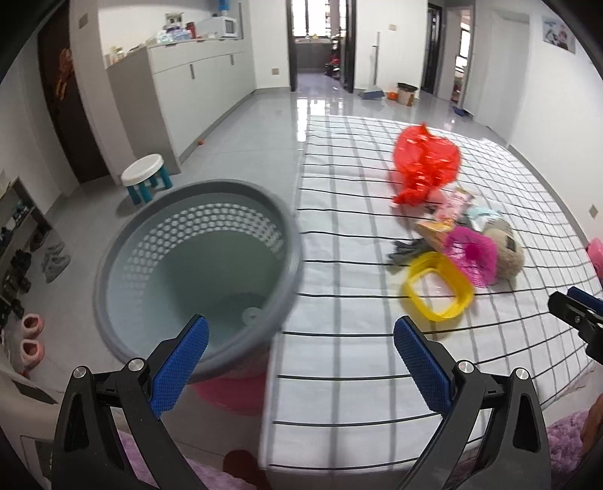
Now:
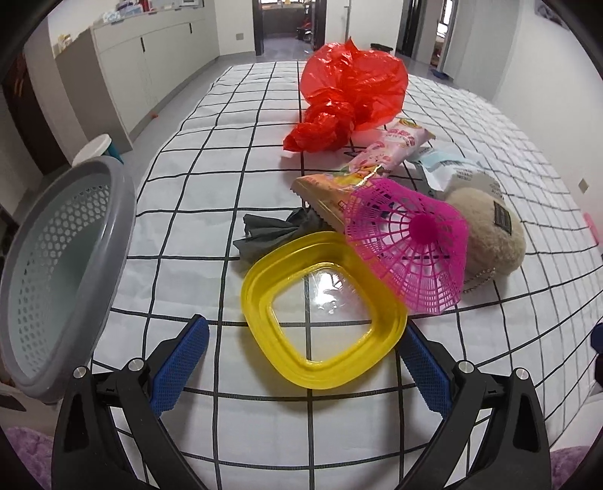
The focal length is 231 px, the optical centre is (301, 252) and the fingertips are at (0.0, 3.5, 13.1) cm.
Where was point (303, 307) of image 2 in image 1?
[425, 288]
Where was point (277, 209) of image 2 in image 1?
[399, 239]
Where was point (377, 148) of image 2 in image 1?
[449, 207]
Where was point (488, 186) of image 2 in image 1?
[504, 227]
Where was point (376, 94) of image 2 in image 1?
[441, 168]
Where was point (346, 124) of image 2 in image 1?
[428, 189]
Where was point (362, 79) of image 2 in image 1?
[435, 159]
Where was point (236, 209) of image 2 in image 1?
[376, 237]
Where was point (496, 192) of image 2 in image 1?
[508, 229]
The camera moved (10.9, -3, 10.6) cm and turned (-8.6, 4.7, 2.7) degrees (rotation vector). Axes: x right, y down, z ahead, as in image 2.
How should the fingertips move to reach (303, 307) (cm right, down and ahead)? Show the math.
Same point in image 1: (425, 288)
Lens distortion: too large to triangulate
Depth ≈ 12.1 cm
Right of the camera = (x - centre x) * depth / focal length = (303 - 301) * 12.1 / 231 = 0.1 cm
Down from the camera = (y - centre y) * depth / focal length = (307 - 252) * 12.1 / 231 = 2.9 cm
Offset = (right, down, depth) - fingertips = (0.1, 2.9, 12.1) - (0.0, 3.5, 13.1) = (0.1, -0.6, -1.0) cm
Would closing now pinch that exact spot? yes
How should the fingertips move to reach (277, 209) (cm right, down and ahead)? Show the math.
Same point in image 1: (399, 239)
Lens distortion: too large to triangulate
Depth ≈ 15.5 cm
Right of the camera = (x - centre x) * depth / focal length = (277 - 301) * 15.5 / 231 = -1.6 cm
Down from the camera = (y - centre y) * depth / focal length = (209 - 252) * 15.5 / 231 = -2.9 cm
Offset = (right, down, depth) - fingertips = (-1.6, -2.9, 15.5) - (0.0, 3.5, 13.1) = (-1.6, -6.4, 2.4) cm
Would closing now pinch that exact spot? no
